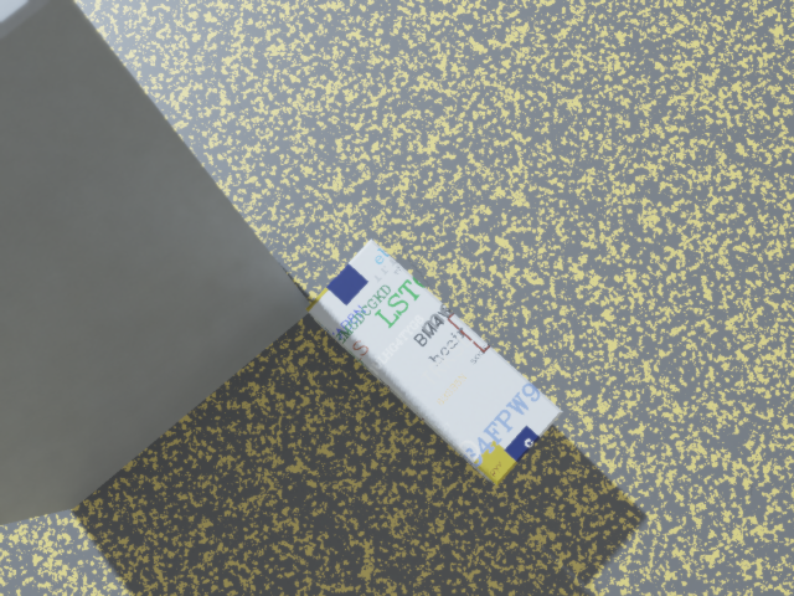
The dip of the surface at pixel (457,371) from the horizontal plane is 0 degrees.
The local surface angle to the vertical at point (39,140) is 0 degrees.
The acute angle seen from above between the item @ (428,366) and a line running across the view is 43 degrees.
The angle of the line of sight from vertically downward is 8 degrees.
